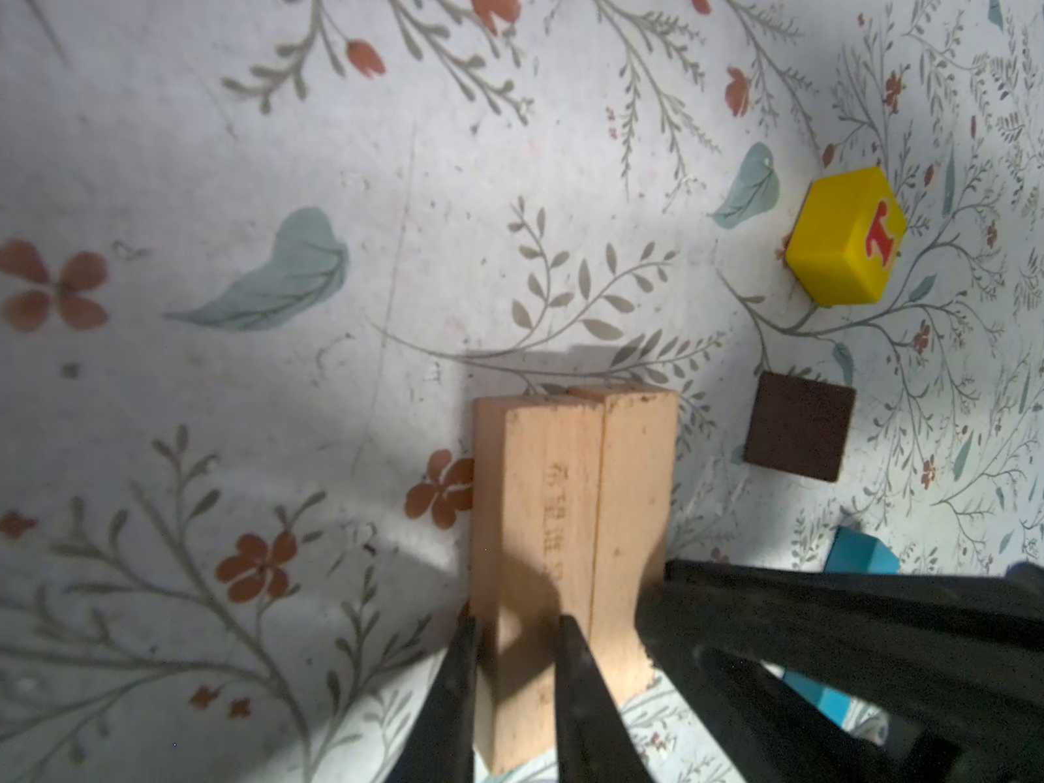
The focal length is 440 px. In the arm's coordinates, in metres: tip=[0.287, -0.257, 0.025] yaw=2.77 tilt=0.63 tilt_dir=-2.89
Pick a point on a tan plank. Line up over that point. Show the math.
Tan plank: at (536, 436)
Going straight down, the gripper lands at: (513, 646)
Error right in the picture ≈ 0.004 m
Error up in the picture ≈ 0.043 m
Picture right, in the arm's axes = (cos(yaw), sin(yaw)) = (cos(2.77), sin(2.77)) = (-0.932, 0.363)
Picture up, in the arm's axes = (-sin(yaw), cos(yaw)) = (-0.363, -0.932)
Move = error right · picture right + error up · picture up = 0.004 · (-0.932, 0.363) + 0.043 · (-0.363, -0.932) = (-0.019, -0.039) m
New position = tip + move = (0.287, -0.257) + (-0.019, -0.039) = (0.268, -0.296) m
Distance to move = √((-0.019)² + (-0.039)²) = 0.043 m
Lined up already (within 0.02 m)? 0.043 ≥ 0.02, so no
